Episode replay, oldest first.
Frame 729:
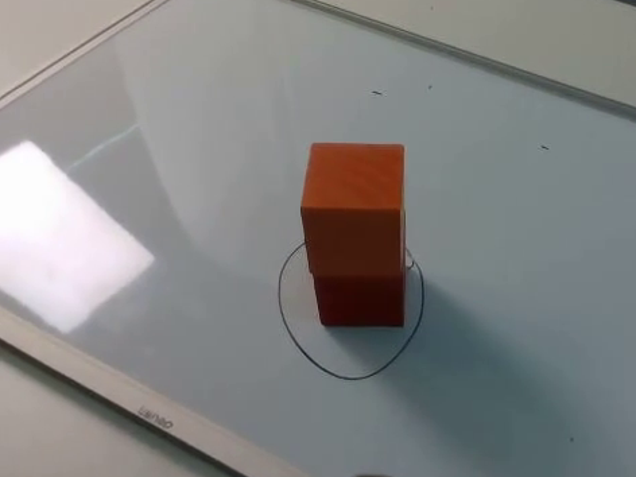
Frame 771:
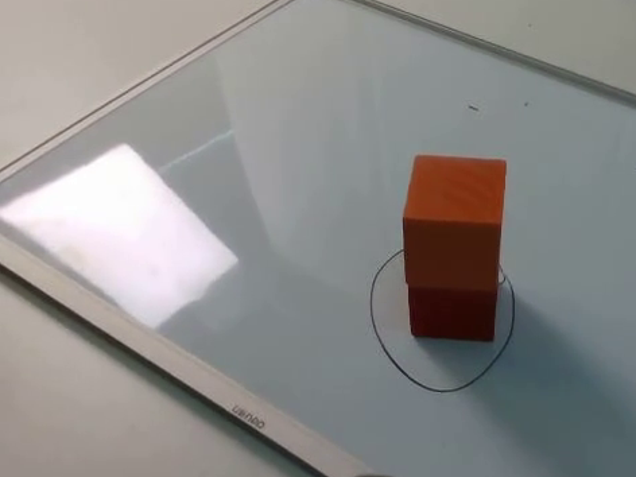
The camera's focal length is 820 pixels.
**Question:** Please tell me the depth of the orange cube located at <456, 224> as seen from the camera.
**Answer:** 0.397 m

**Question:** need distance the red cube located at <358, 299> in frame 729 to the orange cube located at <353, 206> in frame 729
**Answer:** 0.073 m

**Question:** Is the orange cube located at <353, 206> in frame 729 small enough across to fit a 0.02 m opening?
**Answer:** No

